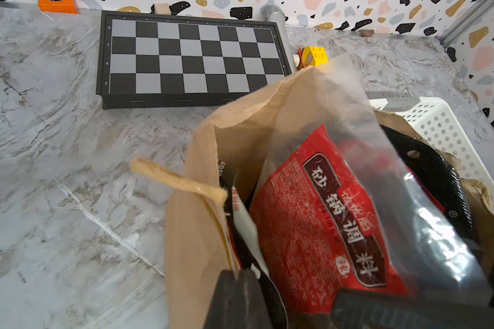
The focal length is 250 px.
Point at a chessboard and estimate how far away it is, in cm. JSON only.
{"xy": [171, 60], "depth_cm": 44.1}
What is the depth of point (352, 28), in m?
0.694
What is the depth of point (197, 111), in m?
0.458
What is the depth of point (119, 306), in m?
0.314
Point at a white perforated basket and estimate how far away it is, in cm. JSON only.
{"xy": [430, 117], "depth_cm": 51.9}
